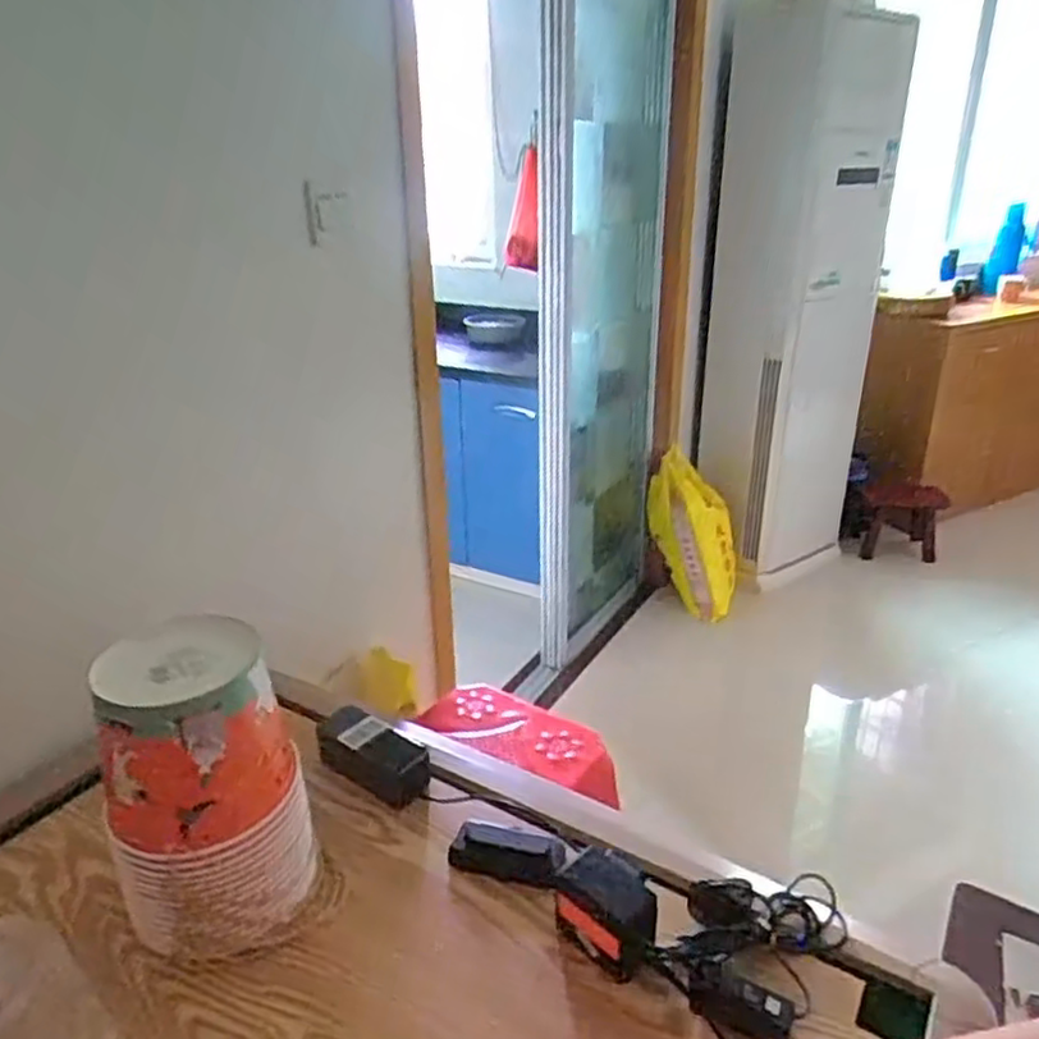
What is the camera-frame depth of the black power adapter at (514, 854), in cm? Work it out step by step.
Opposite edges: (450, 843), (564, 864)
Real size across the view ≈ 11.2 cm
Size in pixels = √((564 − 450)² + (864 − 843)²) = 116 px
Focal length ≈ 820 px
Distance from the camera = focal length × real size / size in pixels = 820 × 11.2 / 116 = 79.2 cm
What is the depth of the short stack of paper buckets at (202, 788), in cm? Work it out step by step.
Opposite edges: (172, 619), (234, 954)
Real size across the view ≈ 29.7 cm
Size in pixels = √((234 − 172)² + (954 − 619)²) = 341 px
Distance from the camera = focal length × real size / size in pixels = 820 × 29.7 / 341 = 71.4 cm
